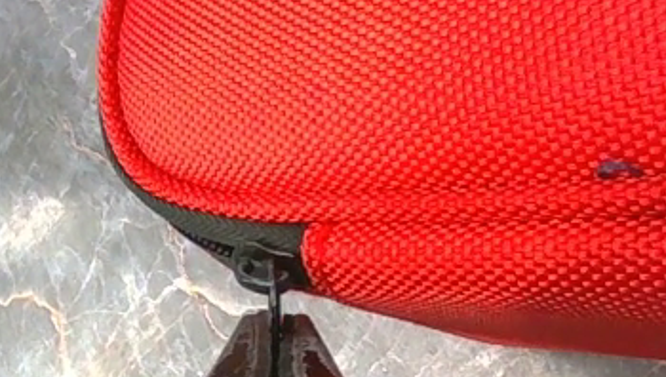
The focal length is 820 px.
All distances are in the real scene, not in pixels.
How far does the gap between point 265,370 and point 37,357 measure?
8.64 inches

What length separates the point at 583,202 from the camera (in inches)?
4.06

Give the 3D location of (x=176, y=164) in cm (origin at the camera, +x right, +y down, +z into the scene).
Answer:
(-2.7, -0.4, 14.1)

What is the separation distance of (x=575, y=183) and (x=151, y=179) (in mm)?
73

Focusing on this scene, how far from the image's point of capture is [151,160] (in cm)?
14.5

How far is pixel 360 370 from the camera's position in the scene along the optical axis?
220mm

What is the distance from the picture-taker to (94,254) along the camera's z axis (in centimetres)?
29.7

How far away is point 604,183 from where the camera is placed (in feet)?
0.336

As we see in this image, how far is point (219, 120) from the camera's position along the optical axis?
0.137 m

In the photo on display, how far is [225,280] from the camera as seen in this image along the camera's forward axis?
25.6cm

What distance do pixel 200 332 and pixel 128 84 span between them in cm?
12.3

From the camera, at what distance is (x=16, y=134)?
0.347 m

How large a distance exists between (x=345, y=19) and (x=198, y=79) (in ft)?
0.098

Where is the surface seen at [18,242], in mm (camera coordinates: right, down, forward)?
(-128, 22, 327)

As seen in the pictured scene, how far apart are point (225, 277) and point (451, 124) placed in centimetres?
15.6

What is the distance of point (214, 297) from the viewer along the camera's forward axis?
257 mm

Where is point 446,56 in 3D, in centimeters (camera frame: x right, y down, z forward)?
(1.5, -1.8, 11.5)
